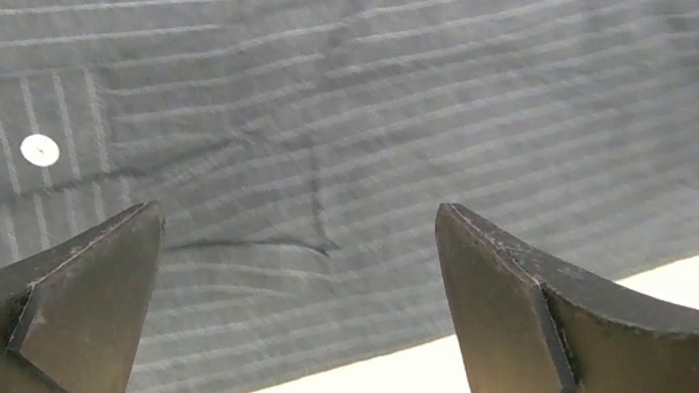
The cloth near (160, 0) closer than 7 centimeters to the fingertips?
No
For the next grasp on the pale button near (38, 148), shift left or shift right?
Left
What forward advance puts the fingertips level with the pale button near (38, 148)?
Around 2.2 inches
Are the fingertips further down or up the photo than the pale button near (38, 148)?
Down
